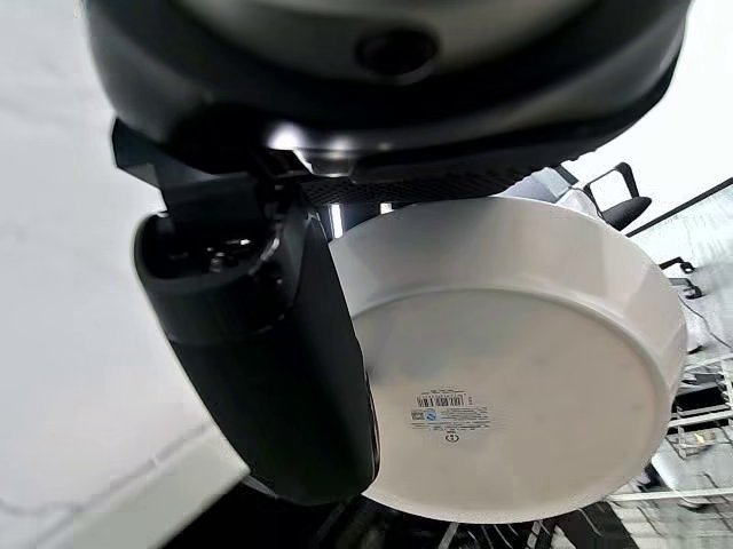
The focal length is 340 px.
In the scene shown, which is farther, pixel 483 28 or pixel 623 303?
pixel 623 303

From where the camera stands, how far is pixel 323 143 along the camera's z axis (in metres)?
0.055

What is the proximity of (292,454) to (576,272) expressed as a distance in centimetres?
9.6

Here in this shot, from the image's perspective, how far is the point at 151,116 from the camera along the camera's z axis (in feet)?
0.161

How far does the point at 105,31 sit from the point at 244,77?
0.018m

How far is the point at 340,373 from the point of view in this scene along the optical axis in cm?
7.1

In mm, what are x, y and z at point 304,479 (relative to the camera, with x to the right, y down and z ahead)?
(-13, 41, 74)

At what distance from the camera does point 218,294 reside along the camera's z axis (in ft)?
0.168

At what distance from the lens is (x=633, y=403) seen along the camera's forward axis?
0.126 meters

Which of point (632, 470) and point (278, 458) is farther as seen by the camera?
point (632, 470)

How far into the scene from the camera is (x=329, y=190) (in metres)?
0.075

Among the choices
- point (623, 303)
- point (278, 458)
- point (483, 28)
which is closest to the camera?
point (483, 28)

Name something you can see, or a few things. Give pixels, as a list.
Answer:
- white dish (515, 366)

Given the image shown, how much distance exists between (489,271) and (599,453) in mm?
106

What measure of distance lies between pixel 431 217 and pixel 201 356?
0.077 meters

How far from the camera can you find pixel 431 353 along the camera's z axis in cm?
12.0

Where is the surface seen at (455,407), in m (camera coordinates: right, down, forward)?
(0.036, 0.049, 0.140)

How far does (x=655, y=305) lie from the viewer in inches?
4.36
